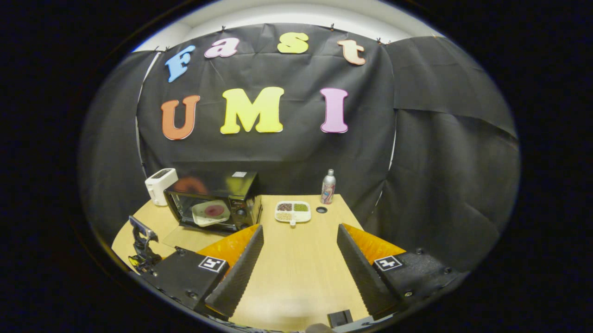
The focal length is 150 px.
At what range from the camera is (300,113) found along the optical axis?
0.73m

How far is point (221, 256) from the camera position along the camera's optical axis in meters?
0.08

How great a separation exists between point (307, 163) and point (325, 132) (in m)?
0.22

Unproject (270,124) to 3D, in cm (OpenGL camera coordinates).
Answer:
(-14.1, 26.8, -73.2)

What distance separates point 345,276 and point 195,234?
0.56 m

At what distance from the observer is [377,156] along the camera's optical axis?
83.0 cm

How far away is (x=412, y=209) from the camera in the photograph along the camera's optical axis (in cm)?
63.3

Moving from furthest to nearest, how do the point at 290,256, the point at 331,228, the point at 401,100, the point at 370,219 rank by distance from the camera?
the point at 370,219, the point at 401,100, the point at 331,228, the point at 290,256

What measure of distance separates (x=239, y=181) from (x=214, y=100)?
561mm

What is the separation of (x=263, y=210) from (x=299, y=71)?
2.831ft

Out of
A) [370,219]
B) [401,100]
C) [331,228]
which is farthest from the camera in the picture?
[370,219]

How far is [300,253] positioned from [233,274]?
43.4cm

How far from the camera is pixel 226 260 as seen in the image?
0.08 metres

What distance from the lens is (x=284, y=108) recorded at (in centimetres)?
71.7

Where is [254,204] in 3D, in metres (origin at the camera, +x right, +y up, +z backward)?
(-0.161, -0.148, -0.523)

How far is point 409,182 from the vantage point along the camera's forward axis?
67.7cm

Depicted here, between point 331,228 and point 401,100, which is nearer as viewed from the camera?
point 331,228

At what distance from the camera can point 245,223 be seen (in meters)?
0.45

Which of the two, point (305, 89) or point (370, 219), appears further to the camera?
point (370, 219)

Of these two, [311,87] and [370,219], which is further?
[370,219]

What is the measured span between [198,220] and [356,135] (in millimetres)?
908

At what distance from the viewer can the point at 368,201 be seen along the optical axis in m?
0.93

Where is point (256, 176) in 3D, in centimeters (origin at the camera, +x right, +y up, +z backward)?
(-17.3, -3.3, -61.2)
